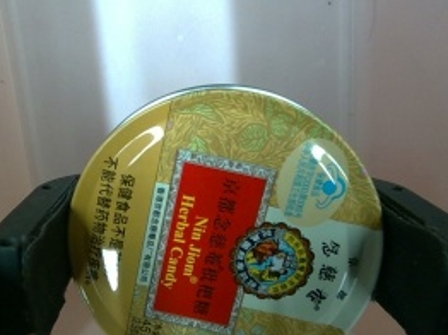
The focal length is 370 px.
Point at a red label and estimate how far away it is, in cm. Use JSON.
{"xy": [219, 197], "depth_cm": 6.9}
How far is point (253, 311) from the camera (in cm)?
7.4
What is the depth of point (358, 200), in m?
0.070
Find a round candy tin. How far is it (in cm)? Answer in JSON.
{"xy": [226, 233], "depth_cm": 7.1}
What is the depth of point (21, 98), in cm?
15.9
